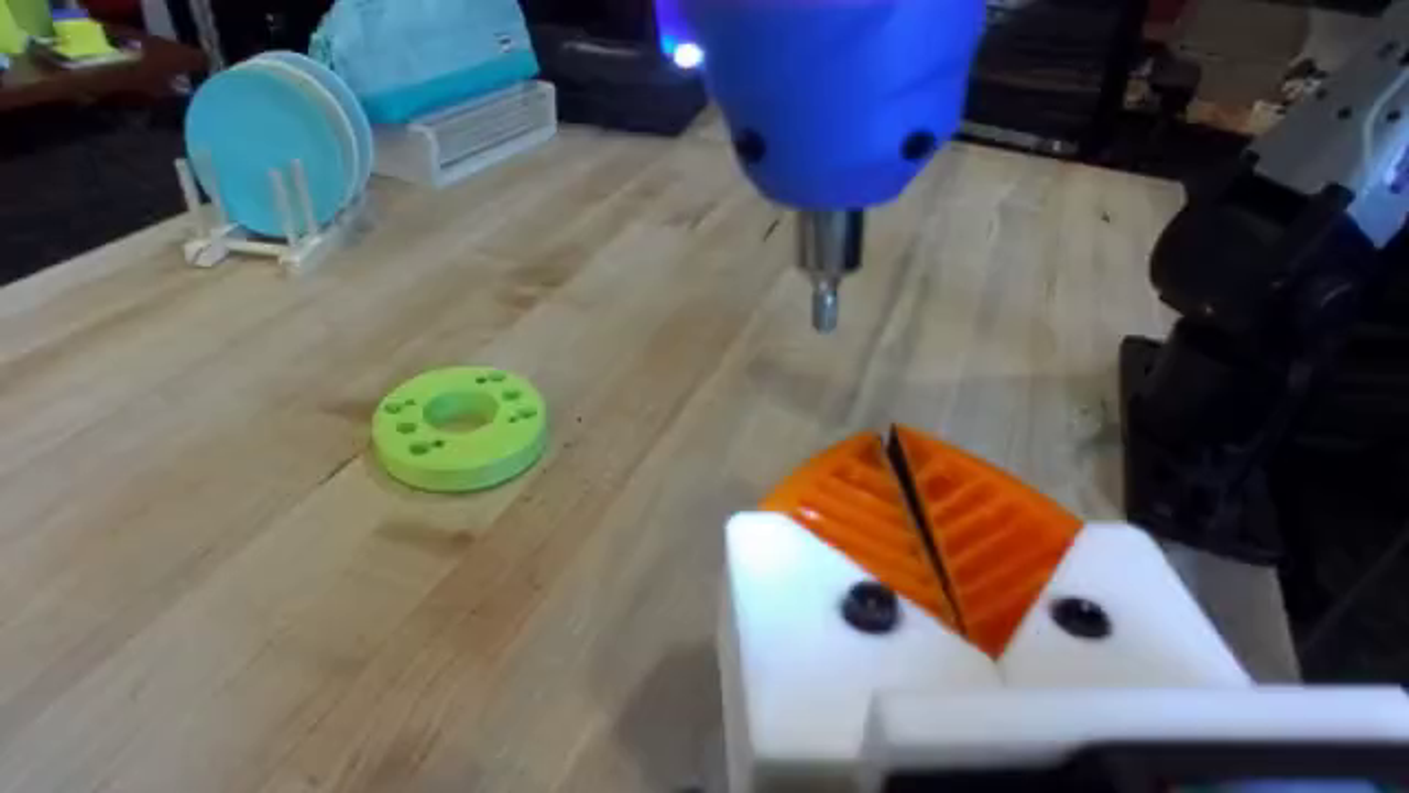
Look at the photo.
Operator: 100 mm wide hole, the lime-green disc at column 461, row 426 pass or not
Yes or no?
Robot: yes
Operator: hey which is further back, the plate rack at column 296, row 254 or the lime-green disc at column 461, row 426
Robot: the plate rack
